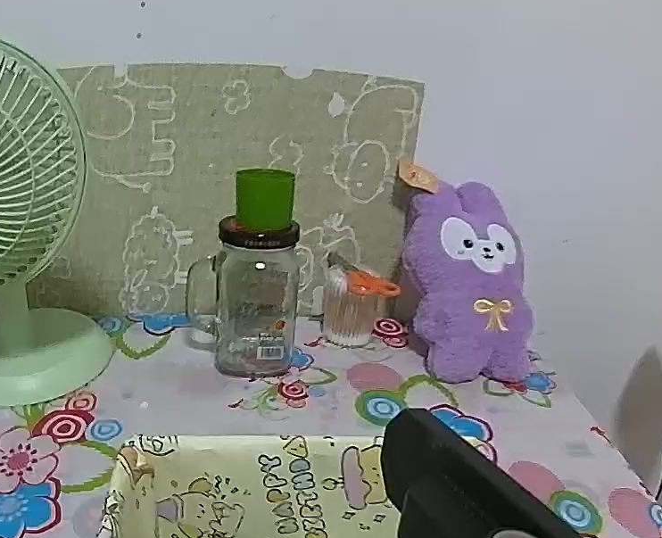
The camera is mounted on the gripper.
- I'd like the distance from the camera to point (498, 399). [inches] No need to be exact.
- 20 in
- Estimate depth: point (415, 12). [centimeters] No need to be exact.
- 56 cm
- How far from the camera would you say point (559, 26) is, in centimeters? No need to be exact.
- 59 cm
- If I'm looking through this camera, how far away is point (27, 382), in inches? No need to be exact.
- 17 in
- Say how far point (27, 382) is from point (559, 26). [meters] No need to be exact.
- 0.70 m
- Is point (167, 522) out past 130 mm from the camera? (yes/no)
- Yes
